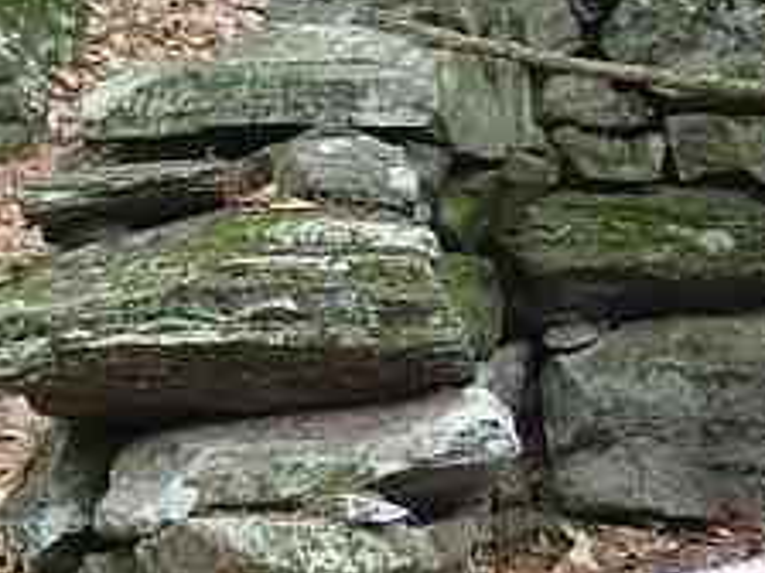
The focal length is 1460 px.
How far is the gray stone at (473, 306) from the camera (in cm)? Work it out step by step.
Edge pixels: (448, 253), (488, 358)
Physical size ≈ 38.6 cm
Size in the image = √((488 − 448)² + (358 − 253)²) = 112 px
Depth = focal length × physical size / size in the image = 1460 × 38.6 / 112 = 503.2 cm
